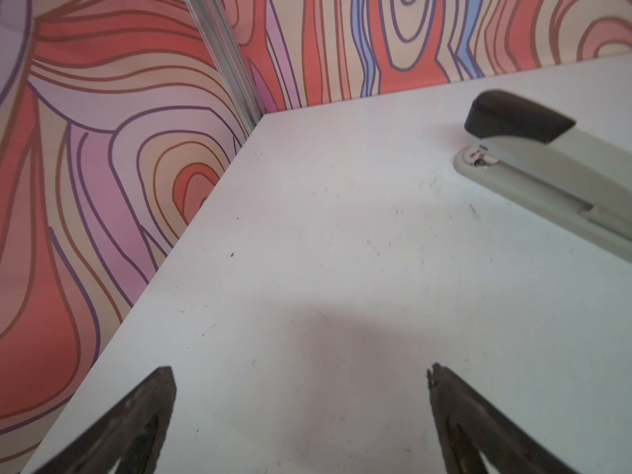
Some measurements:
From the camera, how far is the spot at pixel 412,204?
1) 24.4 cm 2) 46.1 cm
1
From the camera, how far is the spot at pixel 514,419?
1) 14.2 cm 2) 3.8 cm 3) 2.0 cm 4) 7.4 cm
1
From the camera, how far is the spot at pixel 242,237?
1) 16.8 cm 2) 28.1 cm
2
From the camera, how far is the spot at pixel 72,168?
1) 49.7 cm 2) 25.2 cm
2
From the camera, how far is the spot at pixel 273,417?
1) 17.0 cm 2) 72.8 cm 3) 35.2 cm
1
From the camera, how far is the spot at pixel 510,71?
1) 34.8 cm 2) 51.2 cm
1
